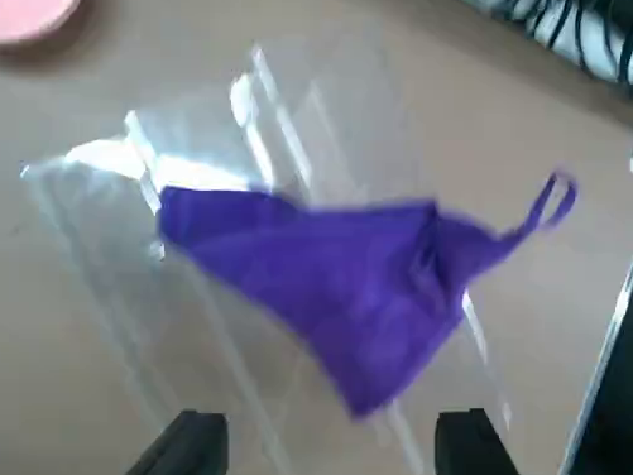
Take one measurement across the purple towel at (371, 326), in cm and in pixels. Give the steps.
Actual size ≈ 13.3 cm
Opposite edges: (367, 209), (374, 410)
Size in pixels = √((374 - 367)² + (410 - 209)²) = 201 px
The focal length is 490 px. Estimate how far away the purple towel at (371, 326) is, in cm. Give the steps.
Distance = focal length · actual size / size in pixels = 490 · 13.3 / 201 = 32.4 cm
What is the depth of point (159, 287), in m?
0.407
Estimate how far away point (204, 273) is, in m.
0.417
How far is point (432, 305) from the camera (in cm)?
29.8
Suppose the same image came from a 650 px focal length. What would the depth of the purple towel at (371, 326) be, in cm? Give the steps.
Distance = focal length · actual size / size in pixels = 650 · 13.3 / 201 = 43.0 cm
